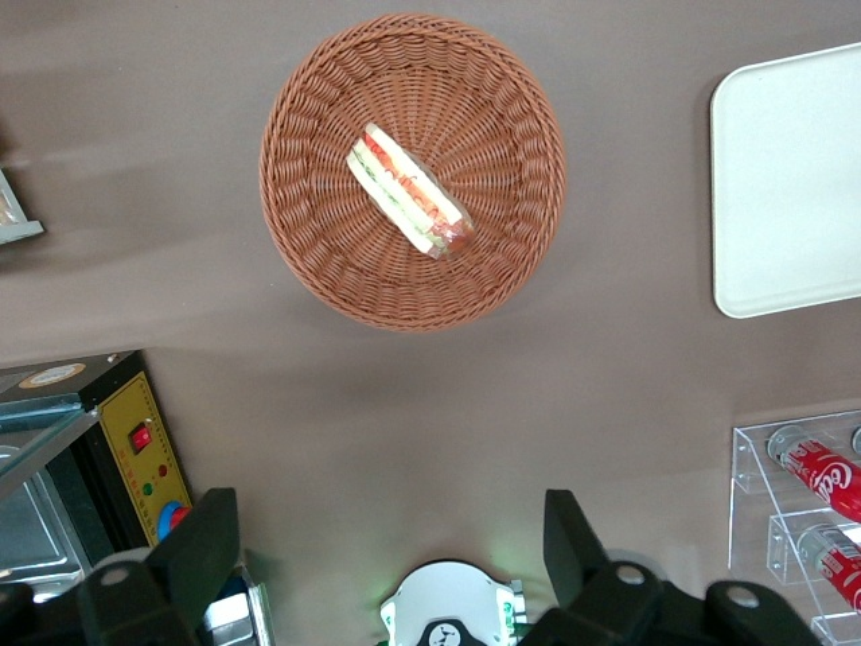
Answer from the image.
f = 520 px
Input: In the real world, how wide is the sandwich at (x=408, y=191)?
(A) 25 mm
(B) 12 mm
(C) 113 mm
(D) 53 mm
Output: (D)
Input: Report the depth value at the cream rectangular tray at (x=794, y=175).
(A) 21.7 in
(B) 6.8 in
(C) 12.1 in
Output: (A)
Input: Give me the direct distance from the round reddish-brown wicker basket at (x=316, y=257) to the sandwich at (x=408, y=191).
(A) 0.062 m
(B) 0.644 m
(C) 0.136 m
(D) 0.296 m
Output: (C)
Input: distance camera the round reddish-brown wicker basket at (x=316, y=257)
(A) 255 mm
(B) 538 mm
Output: (B)
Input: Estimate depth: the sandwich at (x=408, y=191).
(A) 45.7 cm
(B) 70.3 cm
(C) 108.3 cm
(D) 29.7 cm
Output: (A)
